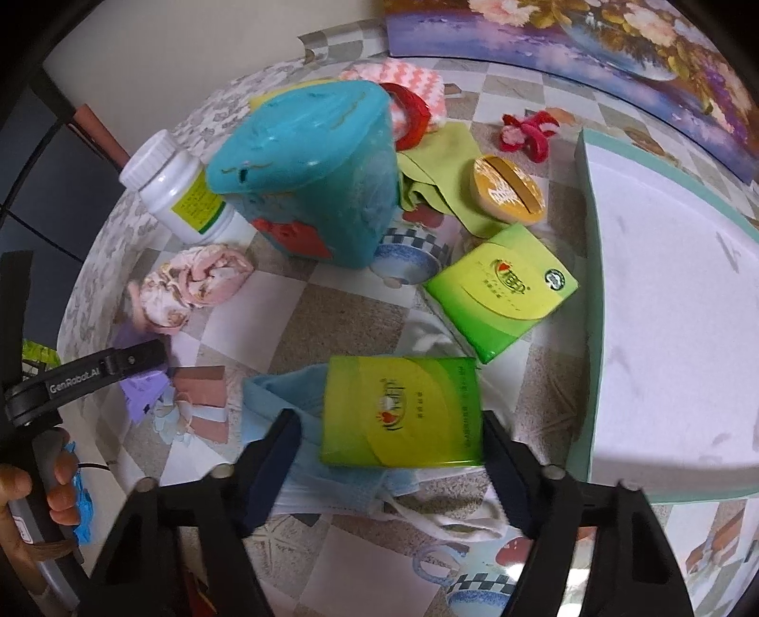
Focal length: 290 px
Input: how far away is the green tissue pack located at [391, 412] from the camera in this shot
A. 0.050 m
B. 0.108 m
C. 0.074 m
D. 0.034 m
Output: B.
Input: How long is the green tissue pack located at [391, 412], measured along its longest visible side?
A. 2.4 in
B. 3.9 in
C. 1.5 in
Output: A.
